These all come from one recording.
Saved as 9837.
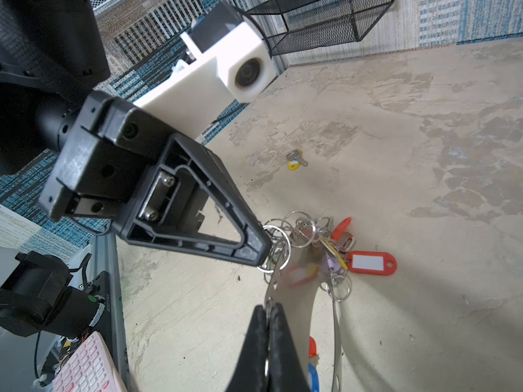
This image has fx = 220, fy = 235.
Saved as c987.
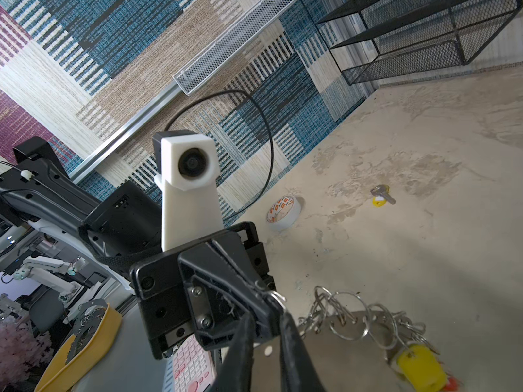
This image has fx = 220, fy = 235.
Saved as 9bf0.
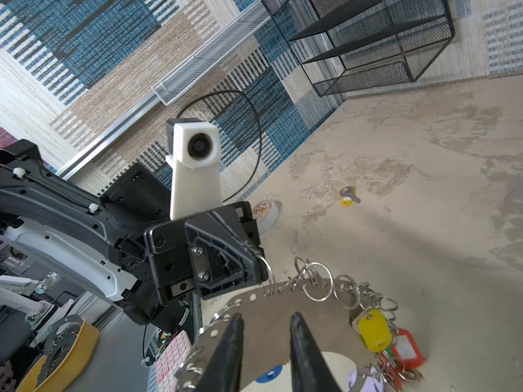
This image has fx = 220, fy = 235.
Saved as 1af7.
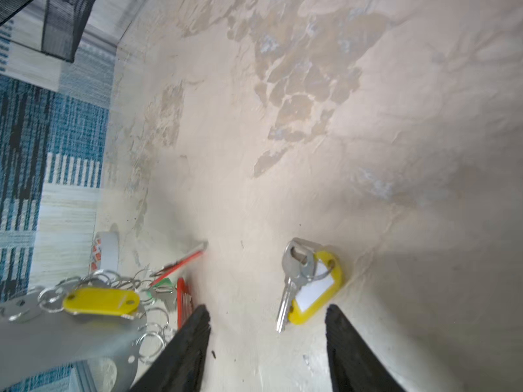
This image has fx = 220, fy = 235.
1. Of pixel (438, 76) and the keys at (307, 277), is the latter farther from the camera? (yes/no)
yes
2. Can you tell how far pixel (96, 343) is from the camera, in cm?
17.2
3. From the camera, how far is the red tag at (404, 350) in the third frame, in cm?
21.0
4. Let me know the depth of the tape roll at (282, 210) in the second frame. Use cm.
52.7
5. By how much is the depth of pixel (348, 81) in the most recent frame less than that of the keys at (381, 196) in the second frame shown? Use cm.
25.8
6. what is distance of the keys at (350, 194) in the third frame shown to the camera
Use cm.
42.6
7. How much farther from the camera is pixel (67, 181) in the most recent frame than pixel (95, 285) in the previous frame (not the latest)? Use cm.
17.6
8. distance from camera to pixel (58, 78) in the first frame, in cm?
13.6
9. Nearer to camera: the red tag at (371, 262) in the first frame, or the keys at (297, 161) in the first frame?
red tag
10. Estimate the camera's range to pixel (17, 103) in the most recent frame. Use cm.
50.9
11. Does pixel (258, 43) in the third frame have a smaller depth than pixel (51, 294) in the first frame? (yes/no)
no
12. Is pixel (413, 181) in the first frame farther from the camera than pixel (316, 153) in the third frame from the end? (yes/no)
no
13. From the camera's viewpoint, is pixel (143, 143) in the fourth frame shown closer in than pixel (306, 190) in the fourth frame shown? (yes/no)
no
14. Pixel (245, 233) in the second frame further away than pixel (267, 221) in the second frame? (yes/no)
no
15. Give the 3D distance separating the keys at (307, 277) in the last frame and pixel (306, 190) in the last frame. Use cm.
4.8
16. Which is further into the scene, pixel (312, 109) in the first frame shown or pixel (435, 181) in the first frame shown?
pixel (312, 109) in the first frame shown
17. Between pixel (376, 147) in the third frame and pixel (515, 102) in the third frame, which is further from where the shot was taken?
pixel (376, 147) in the third frame
